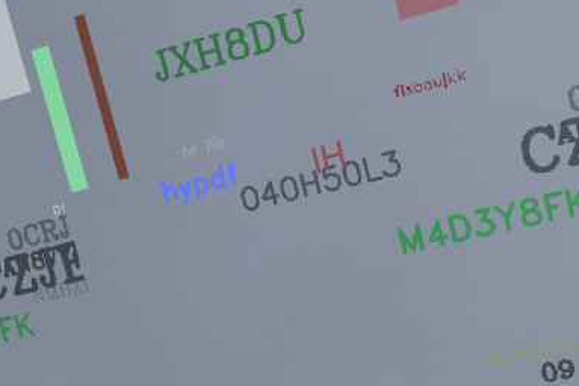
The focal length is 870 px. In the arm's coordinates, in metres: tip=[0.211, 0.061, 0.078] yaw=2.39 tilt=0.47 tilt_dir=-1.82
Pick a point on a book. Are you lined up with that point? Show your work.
Book: at (324, 223)
Spot straight below the gripper: (273, 324)
Error right in the picture: about 0.007 m
Error up in the picture: about 0.016 m
Picture right, in the arm's axes = (cos(yaw), sin(yaw)) = (cos(2.39), sin(2.39)) = (-0.731, 0.683)
Picture up, in the arm's axes = (-sin(yaw), cos(yaw)) = (-0.683, -0.731)
Move = error right * picture right + error up * picture up = 0.007 * (-0.731, 0.683) + 0.016 * (-0.683, -0.731) = (-0.016, -0.007) m
Goal = tip + move = (0.211, 0.061) + (-0.016, -0.007) = (0.195, 0.054) m
Distance to move = sqrt((-0.016)^2 + (-0.007)^2) = 0.017 m
Lined up (within 0.02 m)? 0.017 < 0.02, so yes
